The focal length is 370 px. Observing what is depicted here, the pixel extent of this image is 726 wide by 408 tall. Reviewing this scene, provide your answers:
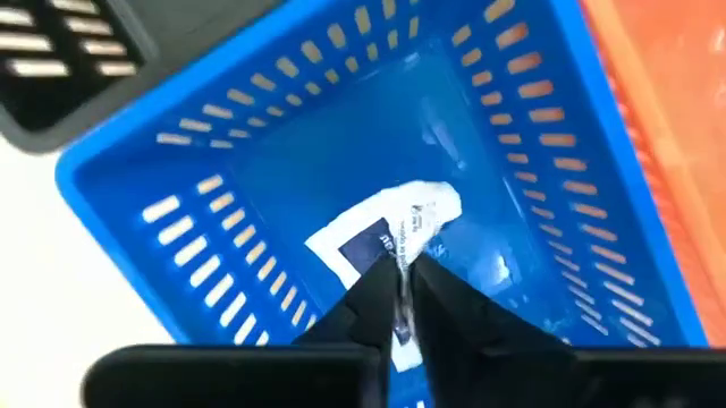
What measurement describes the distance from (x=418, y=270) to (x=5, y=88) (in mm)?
102

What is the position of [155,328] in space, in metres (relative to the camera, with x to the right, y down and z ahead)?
(-0.090, 0.053, 0.157)

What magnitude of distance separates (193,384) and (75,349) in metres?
0.17

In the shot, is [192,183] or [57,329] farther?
[57,329]

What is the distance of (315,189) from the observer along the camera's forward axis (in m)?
0.13

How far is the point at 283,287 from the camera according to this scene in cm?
13.2

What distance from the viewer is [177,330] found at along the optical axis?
0.09 meters

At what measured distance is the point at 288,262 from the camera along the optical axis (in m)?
0.14

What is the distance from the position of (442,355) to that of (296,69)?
0.243 ft

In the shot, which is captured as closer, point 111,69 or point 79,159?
point 79,159

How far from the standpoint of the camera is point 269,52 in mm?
75

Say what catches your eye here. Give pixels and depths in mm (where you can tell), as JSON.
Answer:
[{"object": "blue bin", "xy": [228, 215], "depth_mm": 123}, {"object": "white sachet", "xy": [391, 231]}]

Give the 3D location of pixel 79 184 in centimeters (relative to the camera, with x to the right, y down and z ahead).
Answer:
(-6.2, -0.5, 7.9)

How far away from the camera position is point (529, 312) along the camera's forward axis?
14.5 cm

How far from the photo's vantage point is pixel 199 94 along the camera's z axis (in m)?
0.08

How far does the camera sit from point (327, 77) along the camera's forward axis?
0.356ft

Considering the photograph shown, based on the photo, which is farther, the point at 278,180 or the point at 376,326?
the point at 278,180

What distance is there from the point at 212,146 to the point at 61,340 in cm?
12.5
